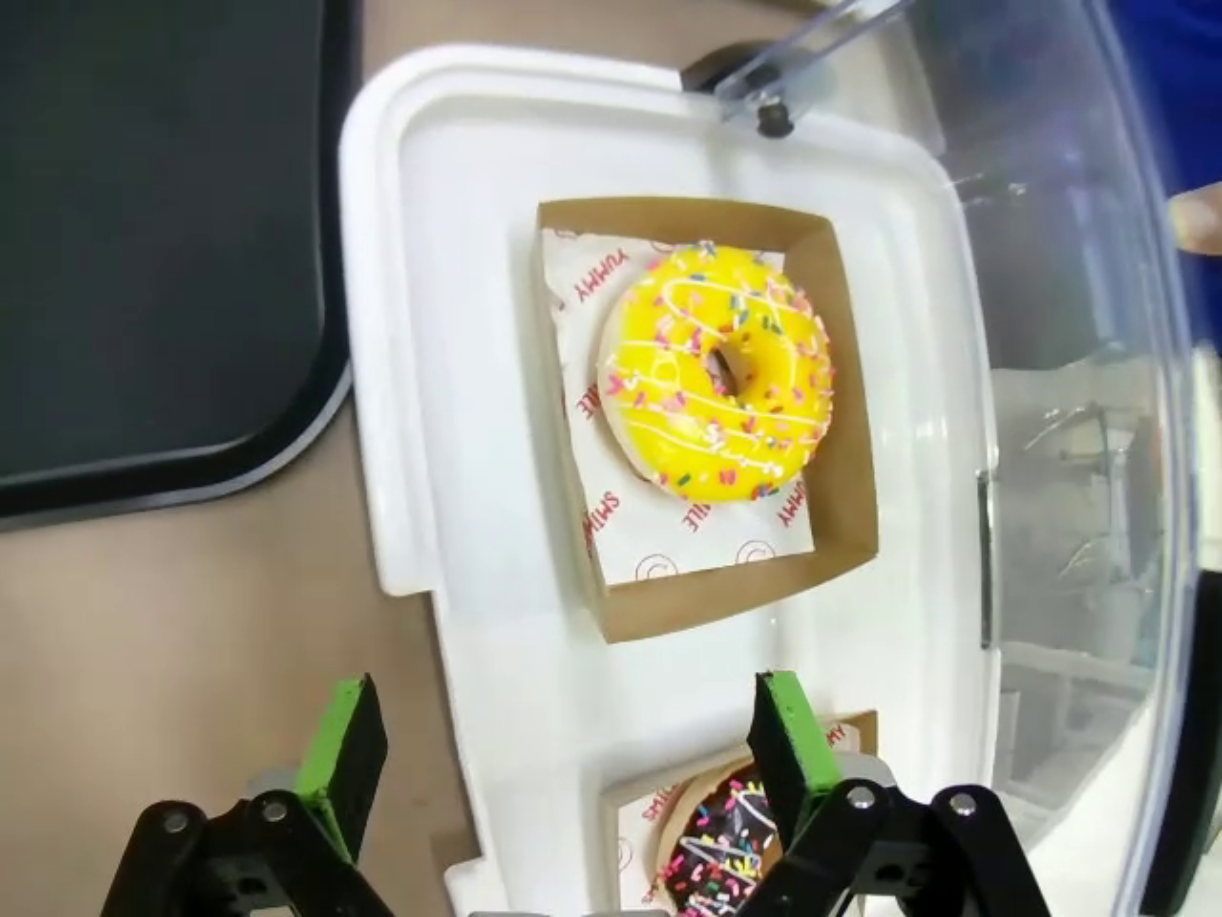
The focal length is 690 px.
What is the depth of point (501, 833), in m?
0.228
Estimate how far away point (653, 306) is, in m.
0.224
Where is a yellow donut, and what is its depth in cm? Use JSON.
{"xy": [707, 444], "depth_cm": 22.7}
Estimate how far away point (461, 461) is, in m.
0.222
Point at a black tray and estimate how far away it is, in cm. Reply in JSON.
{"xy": [176, 335], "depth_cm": 18.6}
